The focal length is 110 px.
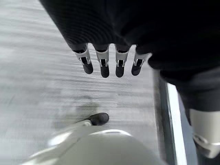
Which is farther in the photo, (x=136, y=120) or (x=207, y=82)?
(x=136, y=120)

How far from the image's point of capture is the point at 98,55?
0.139 metres

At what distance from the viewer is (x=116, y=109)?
564mm

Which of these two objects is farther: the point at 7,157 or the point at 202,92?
the point at 7,157

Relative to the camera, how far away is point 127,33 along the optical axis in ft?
0.205

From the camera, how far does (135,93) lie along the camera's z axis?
59.7 centimetres

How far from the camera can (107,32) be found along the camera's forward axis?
72 mm

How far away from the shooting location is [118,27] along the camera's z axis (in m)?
0.061

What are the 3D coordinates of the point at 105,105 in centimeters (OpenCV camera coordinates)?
(-3.5, 8.9, 56.3)

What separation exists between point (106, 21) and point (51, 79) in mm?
596

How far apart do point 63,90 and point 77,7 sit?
560 millimetres

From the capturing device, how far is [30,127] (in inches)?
19.82

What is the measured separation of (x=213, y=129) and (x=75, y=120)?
539mm

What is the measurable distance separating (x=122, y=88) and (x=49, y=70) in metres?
0.404

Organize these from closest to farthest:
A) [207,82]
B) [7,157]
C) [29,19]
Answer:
[207,82]
[7,157]
[29,19]

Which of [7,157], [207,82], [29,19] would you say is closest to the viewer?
[207,82]

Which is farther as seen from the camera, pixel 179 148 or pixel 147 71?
pixel 147 71

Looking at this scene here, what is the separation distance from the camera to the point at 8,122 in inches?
19.44

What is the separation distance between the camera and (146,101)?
592 millimetres

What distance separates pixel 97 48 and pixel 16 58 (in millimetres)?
680

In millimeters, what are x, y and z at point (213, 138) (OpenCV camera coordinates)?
(71, 35, 75)

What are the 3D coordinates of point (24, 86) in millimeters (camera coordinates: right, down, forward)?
(-439, -11, 542)

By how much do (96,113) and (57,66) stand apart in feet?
1.083
